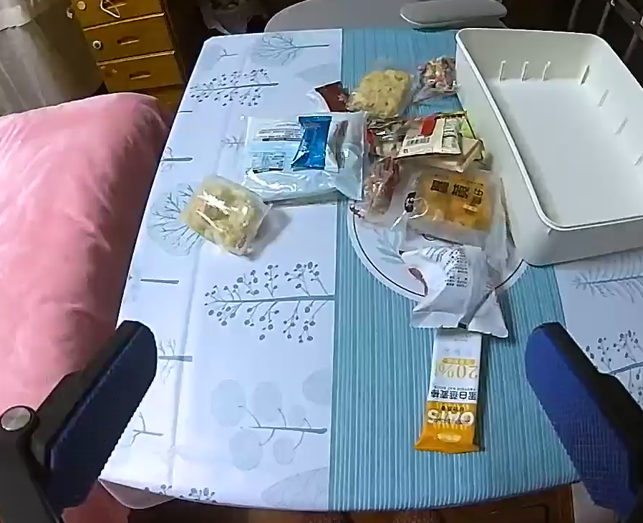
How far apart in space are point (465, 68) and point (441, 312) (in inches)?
11.90

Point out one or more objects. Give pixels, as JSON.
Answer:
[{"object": "empty white rectangular plastic bin", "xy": [612, 211]}]

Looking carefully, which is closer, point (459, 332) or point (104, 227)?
point (459, 332)

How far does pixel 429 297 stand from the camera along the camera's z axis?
35.2 centimetres

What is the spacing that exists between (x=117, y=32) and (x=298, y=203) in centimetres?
121.7

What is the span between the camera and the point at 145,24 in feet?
3.974

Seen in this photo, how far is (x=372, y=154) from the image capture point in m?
0.454

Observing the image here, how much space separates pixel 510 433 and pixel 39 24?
1638 millimetres

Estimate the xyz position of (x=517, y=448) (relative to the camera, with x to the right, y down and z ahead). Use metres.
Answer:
(0.166, 0.167, 0.333)

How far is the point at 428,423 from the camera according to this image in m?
0.337

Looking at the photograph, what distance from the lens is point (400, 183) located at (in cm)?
43.5

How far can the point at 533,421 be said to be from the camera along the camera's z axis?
0.343 m

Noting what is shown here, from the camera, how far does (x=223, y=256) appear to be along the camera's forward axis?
44.9 cm

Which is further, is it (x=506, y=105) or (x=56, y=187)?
(x=56, y=187)

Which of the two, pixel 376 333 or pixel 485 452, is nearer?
pixel 485 452

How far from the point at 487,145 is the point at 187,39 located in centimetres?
132.4

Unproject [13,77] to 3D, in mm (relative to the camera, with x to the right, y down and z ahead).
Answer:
(-1141, -621, 1222)

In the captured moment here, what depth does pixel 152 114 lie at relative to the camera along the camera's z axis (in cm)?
83.2
